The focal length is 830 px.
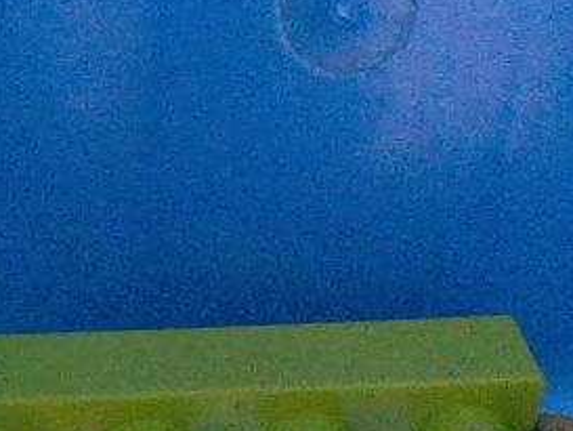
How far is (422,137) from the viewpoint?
0.100m

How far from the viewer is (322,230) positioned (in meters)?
0.102

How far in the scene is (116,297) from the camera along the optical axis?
0.104 meters

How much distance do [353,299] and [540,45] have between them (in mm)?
38

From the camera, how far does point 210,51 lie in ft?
0.315

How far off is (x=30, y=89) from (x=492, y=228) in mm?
58

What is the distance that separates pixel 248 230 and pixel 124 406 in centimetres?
3.0

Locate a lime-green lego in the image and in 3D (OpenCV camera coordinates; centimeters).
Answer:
(221, 385), at (-0.6, 1.6, 8.1)

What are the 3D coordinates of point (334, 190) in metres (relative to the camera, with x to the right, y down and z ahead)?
(0.006, -0.003, 0.101)

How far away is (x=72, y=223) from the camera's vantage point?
10.1 centimetres

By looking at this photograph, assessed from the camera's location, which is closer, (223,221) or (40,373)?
(40,373)

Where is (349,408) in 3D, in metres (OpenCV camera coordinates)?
(0.006, 0.019, 0.083)

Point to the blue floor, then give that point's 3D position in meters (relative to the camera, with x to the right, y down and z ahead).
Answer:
[183, 70], at (-0.012, -0.017, 0.097)

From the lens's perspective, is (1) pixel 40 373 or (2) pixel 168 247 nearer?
(1) pixel 40 373

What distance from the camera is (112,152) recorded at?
0.324 ft

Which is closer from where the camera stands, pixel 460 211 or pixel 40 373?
pixel 40 373

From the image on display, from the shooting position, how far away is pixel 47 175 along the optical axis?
99 millimetres

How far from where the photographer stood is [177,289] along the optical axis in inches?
4.09
